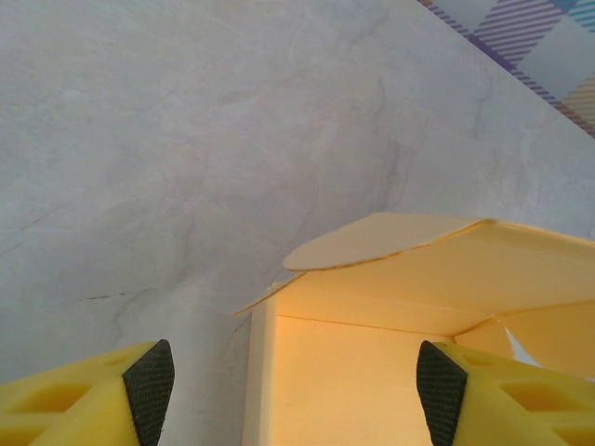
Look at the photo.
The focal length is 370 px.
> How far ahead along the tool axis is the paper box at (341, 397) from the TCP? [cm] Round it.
8 centimeters
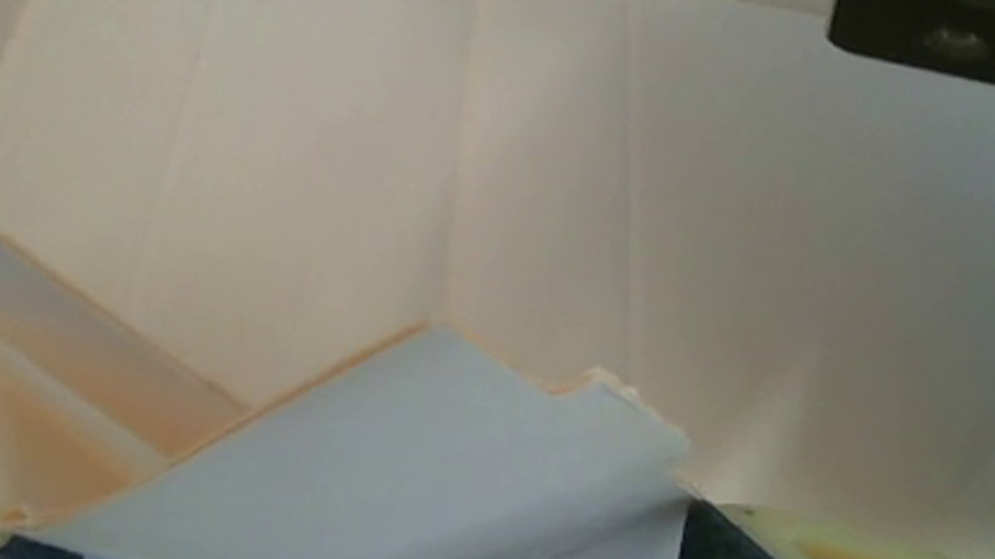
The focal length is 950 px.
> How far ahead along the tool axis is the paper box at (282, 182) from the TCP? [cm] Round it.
8 centimeters
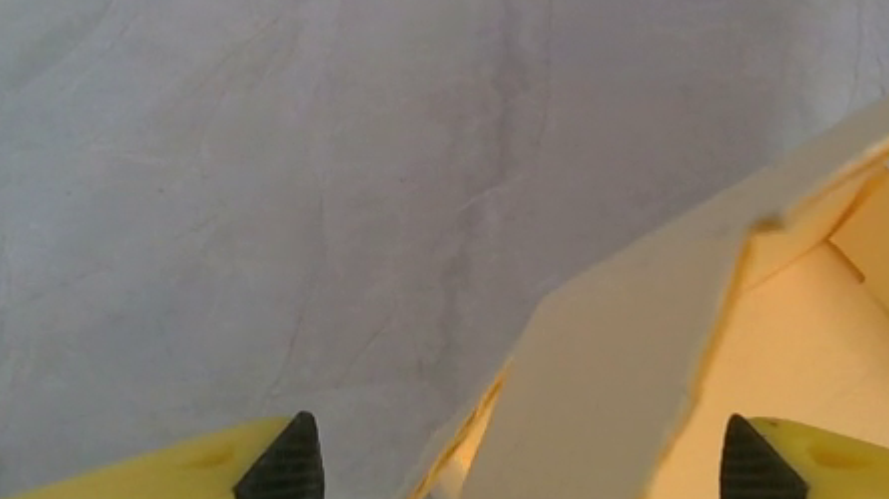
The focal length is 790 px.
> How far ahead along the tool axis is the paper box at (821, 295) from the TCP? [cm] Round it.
13 centimeters
